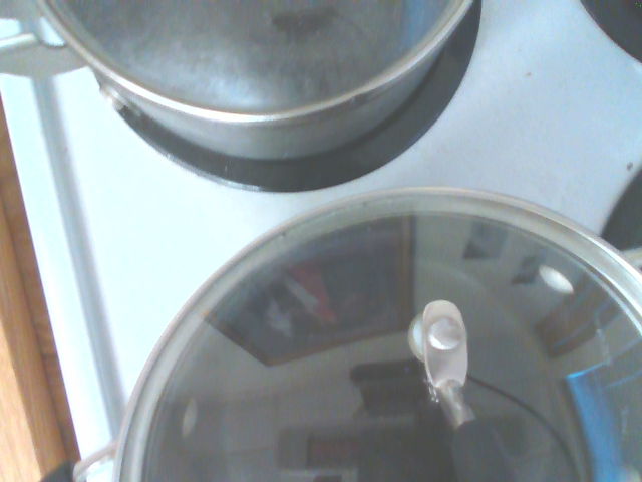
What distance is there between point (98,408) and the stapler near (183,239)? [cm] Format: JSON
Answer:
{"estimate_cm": null}
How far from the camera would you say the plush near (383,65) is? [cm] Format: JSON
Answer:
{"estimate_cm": null}
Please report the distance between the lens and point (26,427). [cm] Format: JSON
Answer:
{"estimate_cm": 27}
